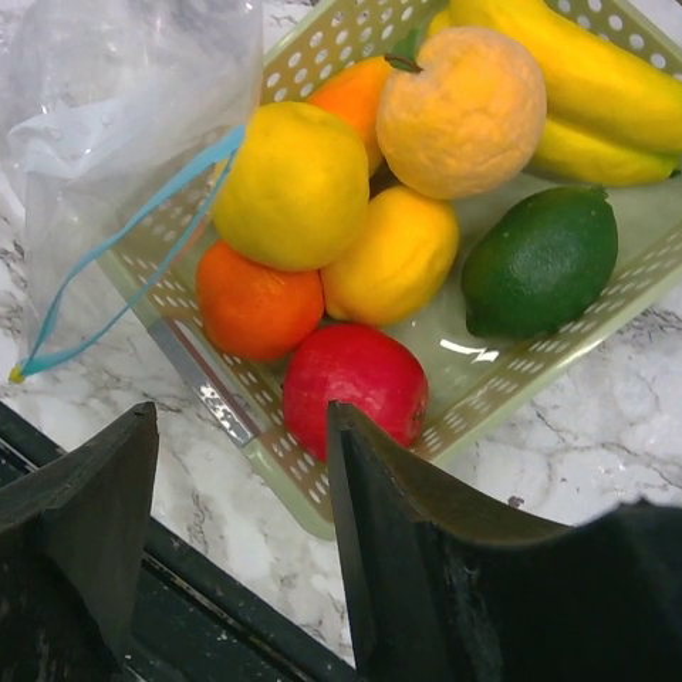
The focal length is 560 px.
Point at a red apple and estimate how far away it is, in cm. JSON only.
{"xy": [348, 363], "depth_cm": 27.5}
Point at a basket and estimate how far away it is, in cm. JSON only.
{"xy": [667, 219], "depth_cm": 30.6}
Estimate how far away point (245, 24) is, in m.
0.372
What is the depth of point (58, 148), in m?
0.321
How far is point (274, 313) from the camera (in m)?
0.288
